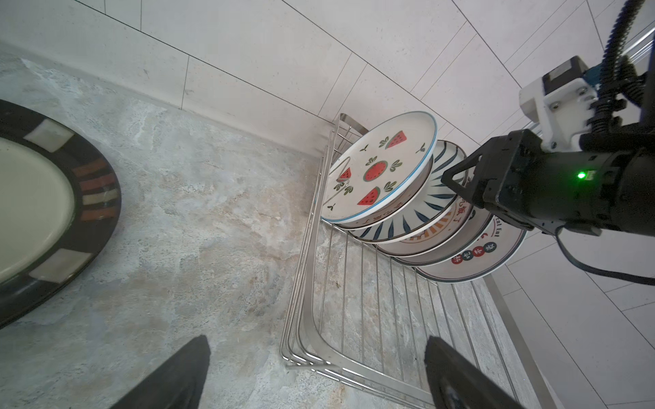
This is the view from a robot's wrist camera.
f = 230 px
What is the distance between the camera and the watermelon plate seen at (380, 166)?
a. 550 mm
b. 339 mm
=> b. 339 mm
Depth check: which is nearer the camera, the spot at (486, 109) or the spot at (270, 337)?
a. the spot at (270, 337)
b. the spot at (486, 109)
=> a. the spot at (270, 337)
Now find how far the spot at (486, 109) is from the watermelon plate seen at (380, 166).
a. 256 mm
b. 431 mm
=> b. 431 mm
In this picture, how far from the camera is the spot at (149, 206)?
a. 457 mm
b. 257 mm
=> b. 257 mm
What distance is the spot at (130, 95) from the camera at?
a. 2024 mm
b. 1114 mm
c. 337 mm
d. 613 mm
=> c. 337 mm
Give an estimate of the distance between the spot at (149, 206) and the spot at (270, 337).
a. 299 mm
b. 467 mm
c. 192 mm
d. 728 mm
=> c. 192 mm
Estimate how far the spot at (365, 35) lies from the spot at (130, 95) in the physical scene.
a. 605 mm
b. 966 mm
c. 237 mm
d. 378 mm
=> d. 378 mm
